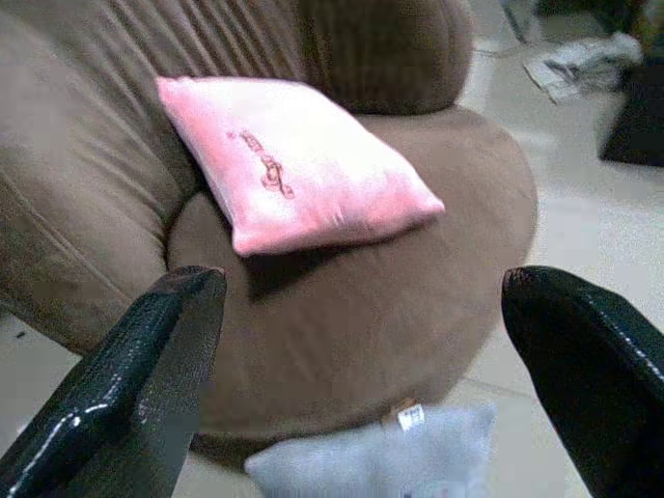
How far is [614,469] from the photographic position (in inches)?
2.67

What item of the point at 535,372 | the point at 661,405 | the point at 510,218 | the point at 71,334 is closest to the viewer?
the point at 661,405

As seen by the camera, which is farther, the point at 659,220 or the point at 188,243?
the point at 659,220

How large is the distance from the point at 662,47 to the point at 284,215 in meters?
1.01

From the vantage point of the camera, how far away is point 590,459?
7.3cm

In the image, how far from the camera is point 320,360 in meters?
0.48

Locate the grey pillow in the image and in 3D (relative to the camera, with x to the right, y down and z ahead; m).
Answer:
[385, 457], at (0.059, 0.222, 0.443)

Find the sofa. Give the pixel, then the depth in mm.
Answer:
[342, 331], 488 mm

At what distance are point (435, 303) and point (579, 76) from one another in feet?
4.14

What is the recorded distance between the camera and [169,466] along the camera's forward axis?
74mm

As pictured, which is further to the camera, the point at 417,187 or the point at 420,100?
the point at 420,100

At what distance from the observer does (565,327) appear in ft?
0.25

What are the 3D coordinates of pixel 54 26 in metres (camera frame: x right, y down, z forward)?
(-0.352, -0.281, 0.541)

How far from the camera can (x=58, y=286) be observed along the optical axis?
41.5 cm

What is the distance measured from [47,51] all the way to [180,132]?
0.577ft

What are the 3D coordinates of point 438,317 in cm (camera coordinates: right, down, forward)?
(13.0, 8.6, 50.3)

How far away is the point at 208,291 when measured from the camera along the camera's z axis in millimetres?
91

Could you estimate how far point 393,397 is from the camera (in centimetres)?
47.4

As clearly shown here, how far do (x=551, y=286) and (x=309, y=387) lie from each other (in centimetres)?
41.8
